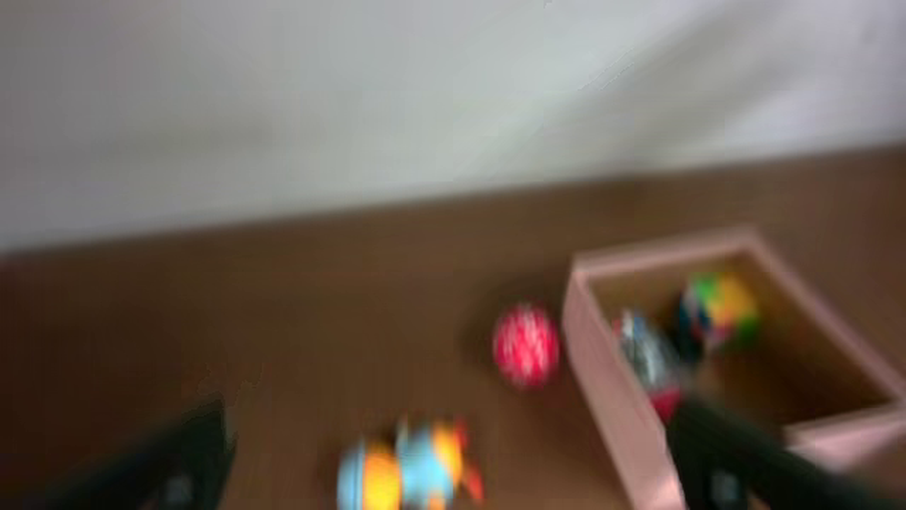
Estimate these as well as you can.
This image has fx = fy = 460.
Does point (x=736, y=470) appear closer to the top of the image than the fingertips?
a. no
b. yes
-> a
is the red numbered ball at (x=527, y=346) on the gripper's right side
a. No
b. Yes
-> b
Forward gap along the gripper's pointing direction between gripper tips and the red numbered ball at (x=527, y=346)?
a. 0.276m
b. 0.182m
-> a
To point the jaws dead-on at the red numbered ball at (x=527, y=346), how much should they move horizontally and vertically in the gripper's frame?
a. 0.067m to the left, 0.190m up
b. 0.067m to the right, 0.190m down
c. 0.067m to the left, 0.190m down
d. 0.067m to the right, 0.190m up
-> b
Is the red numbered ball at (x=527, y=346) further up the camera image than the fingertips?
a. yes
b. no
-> a
